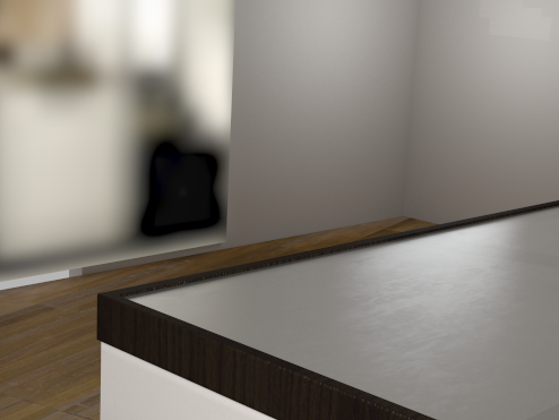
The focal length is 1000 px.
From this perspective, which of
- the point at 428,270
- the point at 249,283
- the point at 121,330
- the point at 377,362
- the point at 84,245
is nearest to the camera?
the point at 377,362

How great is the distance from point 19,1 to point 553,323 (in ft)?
13.4

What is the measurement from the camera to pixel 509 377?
926mm

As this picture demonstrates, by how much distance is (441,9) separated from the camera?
22.0ft

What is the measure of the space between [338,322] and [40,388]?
2915mm

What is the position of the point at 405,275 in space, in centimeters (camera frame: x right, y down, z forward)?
(16, 8, 127)

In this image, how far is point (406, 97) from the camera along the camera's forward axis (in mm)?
6932

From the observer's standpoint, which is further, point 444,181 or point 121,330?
point 444,181

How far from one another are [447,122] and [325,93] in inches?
38.4

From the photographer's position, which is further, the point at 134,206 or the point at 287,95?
the point at 287,95

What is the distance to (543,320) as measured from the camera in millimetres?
1103

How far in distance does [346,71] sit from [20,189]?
2.40 meters

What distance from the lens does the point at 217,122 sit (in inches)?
225

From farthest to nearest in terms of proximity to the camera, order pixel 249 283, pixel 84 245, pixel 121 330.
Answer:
pixel 84 245 → pixel 249 283 → pixel 121 330

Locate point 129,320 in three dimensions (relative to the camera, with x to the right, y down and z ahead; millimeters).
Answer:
(-159, 118, 1081)

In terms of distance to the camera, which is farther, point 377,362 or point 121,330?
point 121,330

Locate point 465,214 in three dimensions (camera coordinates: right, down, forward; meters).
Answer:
(1.27, 0.03, 6.76)

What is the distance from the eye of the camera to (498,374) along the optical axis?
0.93 m

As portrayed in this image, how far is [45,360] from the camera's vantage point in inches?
160

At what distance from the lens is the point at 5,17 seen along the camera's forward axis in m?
4.70

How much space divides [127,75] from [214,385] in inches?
173

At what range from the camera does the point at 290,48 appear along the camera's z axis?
19.8 feet

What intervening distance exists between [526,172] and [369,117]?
1105 millimetres
